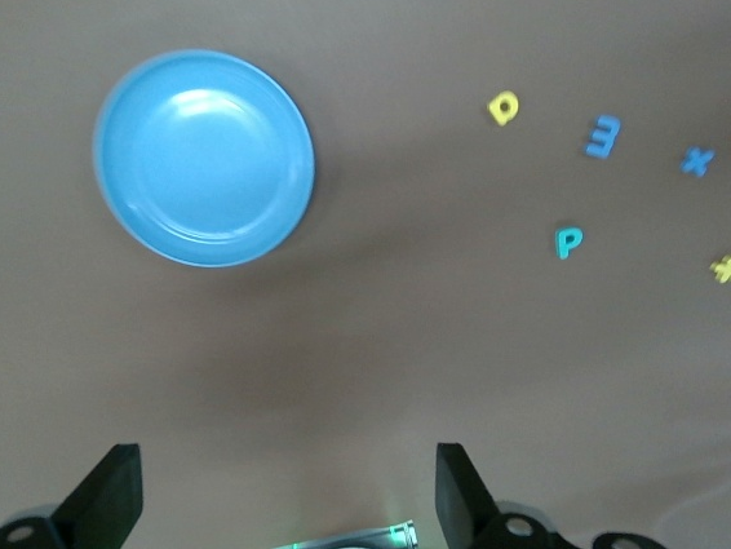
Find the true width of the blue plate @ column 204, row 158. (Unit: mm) About 201 millimeters.
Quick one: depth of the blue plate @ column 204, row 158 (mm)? About 474 millimeters.
